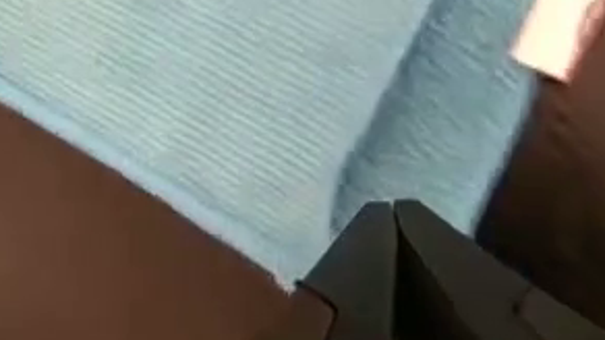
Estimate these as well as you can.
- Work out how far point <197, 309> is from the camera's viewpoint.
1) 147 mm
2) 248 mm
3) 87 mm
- 1)
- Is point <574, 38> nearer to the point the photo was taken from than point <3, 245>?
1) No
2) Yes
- 2)
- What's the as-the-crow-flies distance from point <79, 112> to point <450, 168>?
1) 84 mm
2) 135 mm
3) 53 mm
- 1)
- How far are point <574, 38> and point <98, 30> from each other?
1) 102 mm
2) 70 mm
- 1)
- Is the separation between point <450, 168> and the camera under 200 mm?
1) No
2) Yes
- 2)
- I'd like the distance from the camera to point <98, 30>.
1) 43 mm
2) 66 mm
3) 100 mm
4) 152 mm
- 4)
